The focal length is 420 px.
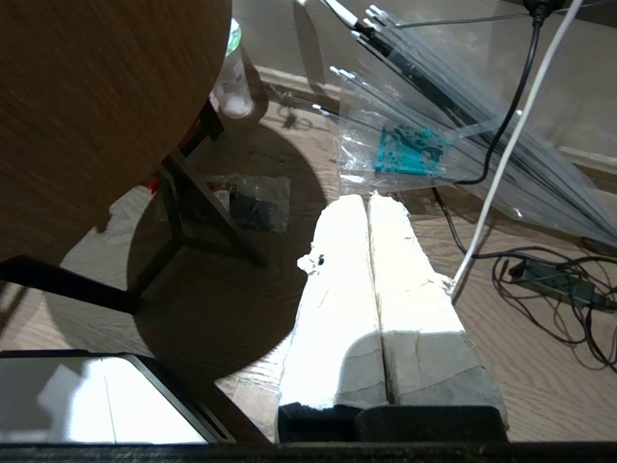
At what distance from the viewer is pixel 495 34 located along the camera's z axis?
496 millimetres

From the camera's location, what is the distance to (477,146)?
548 mm

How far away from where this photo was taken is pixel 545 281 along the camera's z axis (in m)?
0.635

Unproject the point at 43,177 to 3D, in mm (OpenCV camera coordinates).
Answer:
(-140, -29, 223)

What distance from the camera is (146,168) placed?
0.901ft

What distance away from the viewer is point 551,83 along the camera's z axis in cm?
54.2

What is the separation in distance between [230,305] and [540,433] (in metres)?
0.519

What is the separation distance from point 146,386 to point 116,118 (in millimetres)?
290

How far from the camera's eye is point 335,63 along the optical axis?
2.137 ft

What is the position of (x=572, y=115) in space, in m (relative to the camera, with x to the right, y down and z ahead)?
(0.384, -0.169, 0.581)

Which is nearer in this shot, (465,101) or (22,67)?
(22,67)

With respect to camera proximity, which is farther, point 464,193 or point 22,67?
point 464,193

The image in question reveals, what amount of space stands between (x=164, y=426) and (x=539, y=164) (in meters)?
0.554

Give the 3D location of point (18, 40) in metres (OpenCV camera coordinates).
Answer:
(-0.115, -0.076, 0.170)

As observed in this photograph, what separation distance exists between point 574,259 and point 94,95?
712 mm

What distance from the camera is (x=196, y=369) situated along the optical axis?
67.0 centimetres

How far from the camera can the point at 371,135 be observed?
59.3cm

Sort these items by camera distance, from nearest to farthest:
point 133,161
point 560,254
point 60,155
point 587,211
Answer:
point 60,155 → point 133,161 → point 587,211 → point 560,254

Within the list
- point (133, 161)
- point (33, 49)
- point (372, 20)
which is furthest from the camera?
point (372, 20)

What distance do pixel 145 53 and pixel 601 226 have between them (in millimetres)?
658

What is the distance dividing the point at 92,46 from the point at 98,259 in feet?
2.064

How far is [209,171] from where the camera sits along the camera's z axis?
0.781m

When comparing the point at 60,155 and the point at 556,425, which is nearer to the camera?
the point at 60,155
